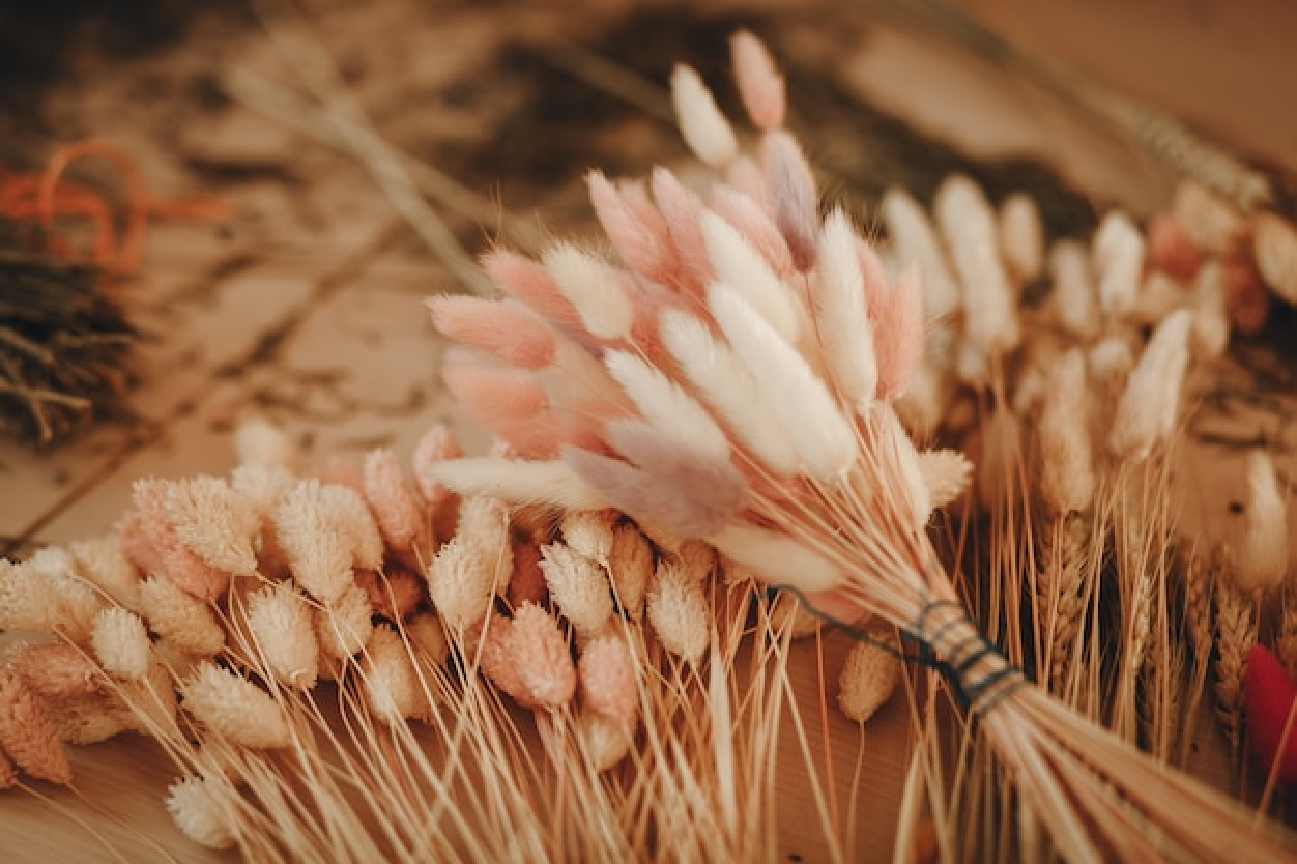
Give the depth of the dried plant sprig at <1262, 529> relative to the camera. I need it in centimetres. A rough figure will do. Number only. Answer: 43
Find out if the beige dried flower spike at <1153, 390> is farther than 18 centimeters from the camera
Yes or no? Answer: Yes
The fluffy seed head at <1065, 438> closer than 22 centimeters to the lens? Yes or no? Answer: No
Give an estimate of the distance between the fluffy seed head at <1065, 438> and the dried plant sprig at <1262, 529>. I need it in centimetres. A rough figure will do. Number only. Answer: 6
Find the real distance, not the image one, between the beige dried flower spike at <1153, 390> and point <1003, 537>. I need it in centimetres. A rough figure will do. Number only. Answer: 6
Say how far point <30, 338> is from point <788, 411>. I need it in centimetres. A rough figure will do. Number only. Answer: 29
